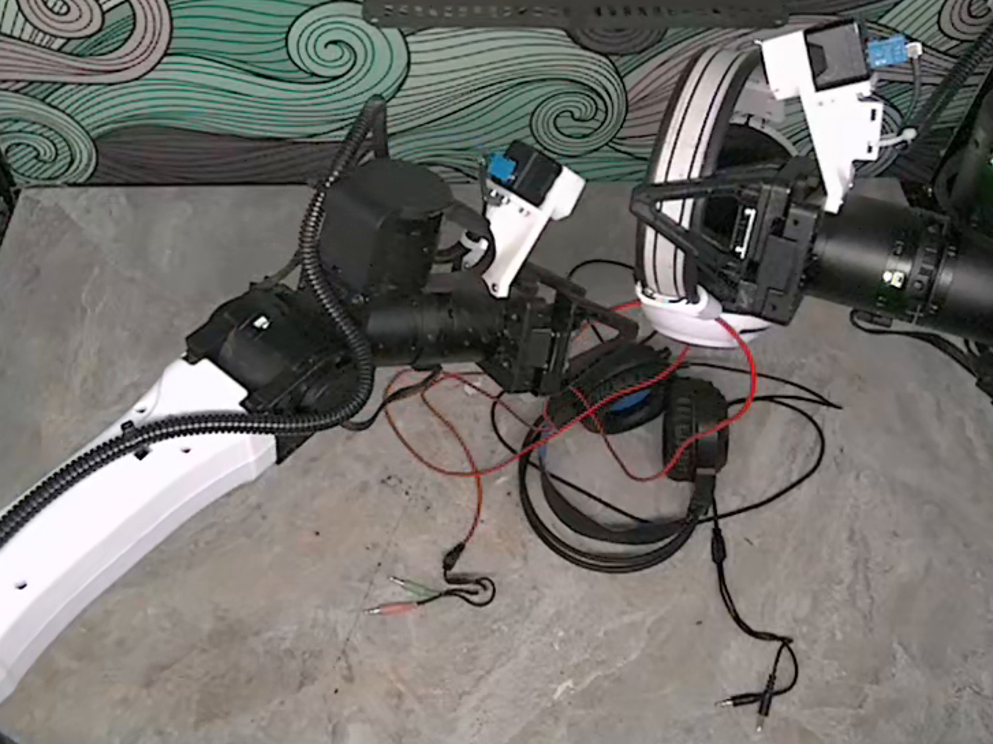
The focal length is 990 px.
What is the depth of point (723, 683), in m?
0.86
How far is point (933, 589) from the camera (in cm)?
92.3
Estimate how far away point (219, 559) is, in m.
0.94
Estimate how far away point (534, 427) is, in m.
0.98
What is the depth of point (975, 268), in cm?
46.8
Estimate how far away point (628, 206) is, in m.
0.56
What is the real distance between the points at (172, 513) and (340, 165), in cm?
20.3
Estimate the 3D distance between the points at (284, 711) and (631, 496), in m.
0.38
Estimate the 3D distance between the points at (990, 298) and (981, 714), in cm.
56.1
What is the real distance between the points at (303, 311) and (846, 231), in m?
0.29
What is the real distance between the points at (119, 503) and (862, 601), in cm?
72.4
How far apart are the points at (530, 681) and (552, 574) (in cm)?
10.4
